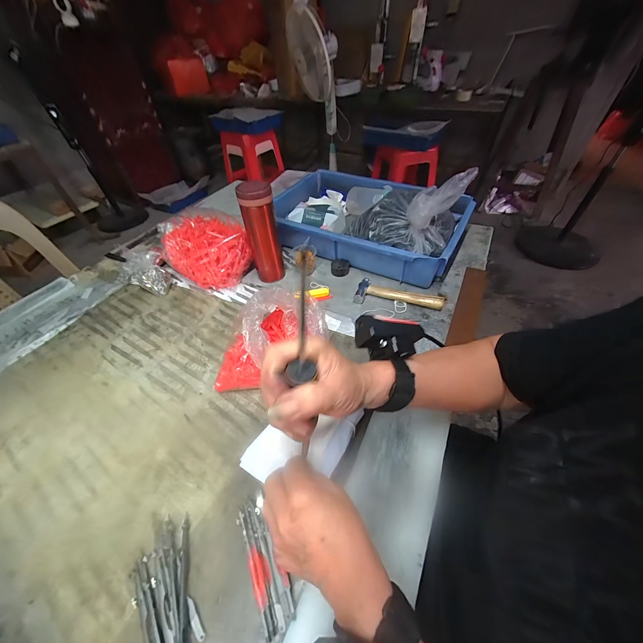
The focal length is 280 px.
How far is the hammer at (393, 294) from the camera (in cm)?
51.7
